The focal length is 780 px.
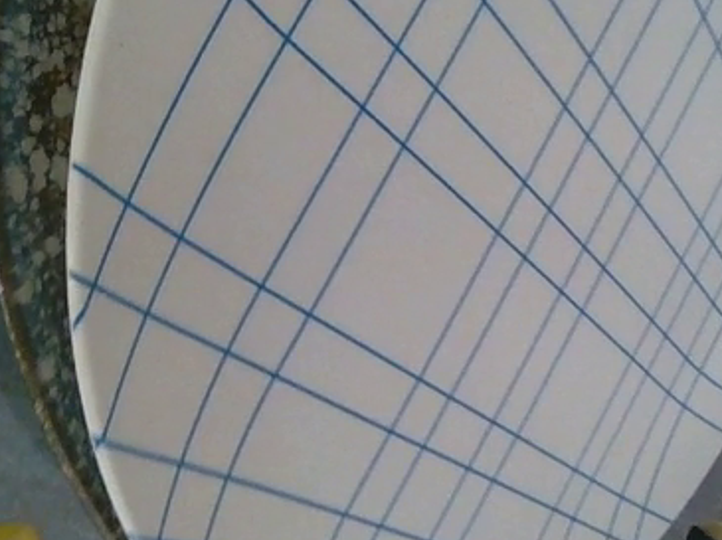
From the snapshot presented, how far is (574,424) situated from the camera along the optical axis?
8.46 inches

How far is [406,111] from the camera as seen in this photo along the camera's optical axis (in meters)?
0.144

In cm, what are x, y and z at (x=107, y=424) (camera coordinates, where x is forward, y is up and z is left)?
(11.4, -2.3, 3.7)

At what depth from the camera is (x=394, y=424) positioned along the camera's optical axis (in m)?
0.167

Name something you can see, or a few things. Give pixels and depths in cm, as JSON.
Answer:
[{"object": "speckled plate", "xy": [24, 101], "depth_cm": 10.8}]

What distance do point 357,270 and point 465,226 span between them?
0.030 metres

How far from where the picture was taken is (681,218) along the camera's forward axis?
22.0cm

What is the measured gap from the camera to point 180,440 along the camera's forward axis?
127 mm

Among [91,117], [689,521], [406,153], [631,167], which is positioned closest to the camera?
[91,117]

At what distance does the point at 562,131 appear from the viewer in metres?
0.176

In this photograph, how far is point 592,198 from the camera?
7.50 inches

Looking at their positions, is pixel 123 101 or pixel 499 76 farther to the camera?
pixel 499 76

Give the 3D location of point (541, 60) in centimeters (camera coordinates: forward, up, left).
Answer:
(16.4, 4.4, -3.8)

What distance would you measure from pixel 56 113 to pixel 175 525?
6.9 cm

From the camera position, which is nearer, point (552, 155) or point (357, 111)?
point (357, 111)

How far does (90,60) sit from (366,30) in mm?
51

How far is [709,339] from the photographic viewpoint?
0.252 meters

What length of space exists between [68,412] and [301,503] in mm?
53
